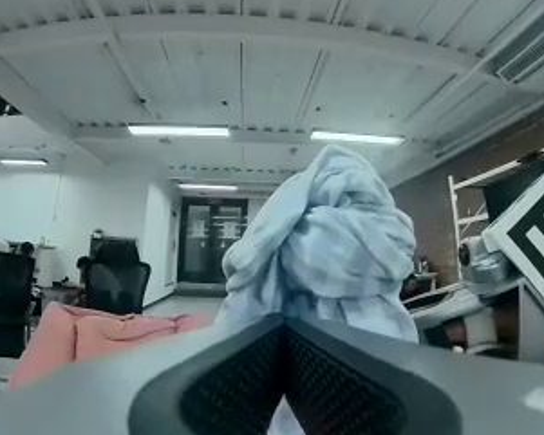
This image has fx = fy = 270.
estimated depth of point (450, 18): 1.7 meters
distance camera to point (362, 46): 2.0 meters
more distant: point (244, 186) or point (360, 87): point (244, 186)
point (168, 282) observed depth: 5.1 meters
